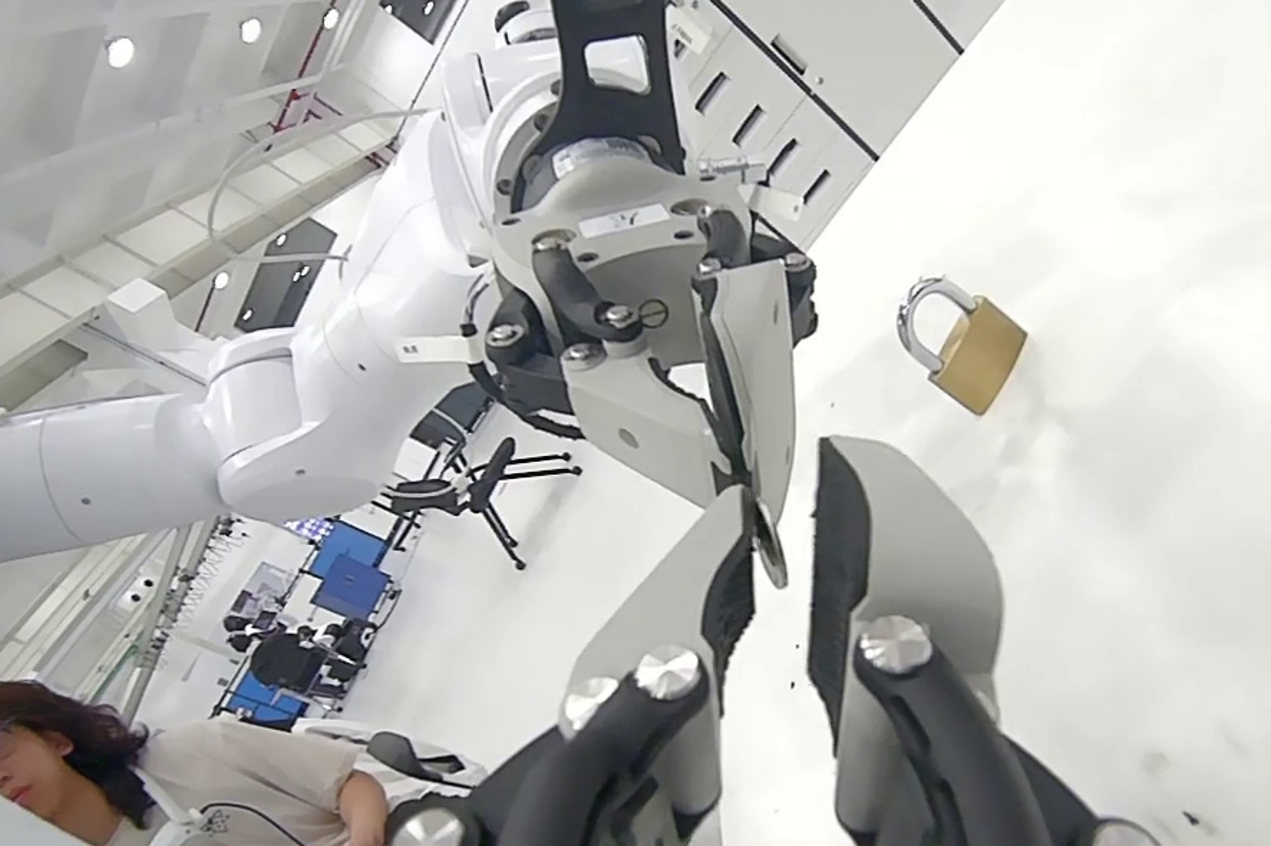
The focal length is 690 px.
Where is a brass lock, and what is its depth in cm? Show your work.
Location: (976, 349)
Edges: (928, 379), (985, 298)
Apparent span = sqrt((985 - 928)^2 + (379 - 298)^2) = 99 px
Physical span ≈ 4.2 cm
Distance = focal length * physical span / apparent span = 690 * 4.2 / 99 = 29.3 cm
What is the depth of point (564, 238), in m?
0.176
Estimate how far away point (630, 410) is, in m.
0.148
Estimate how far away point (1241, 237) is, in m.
0.238
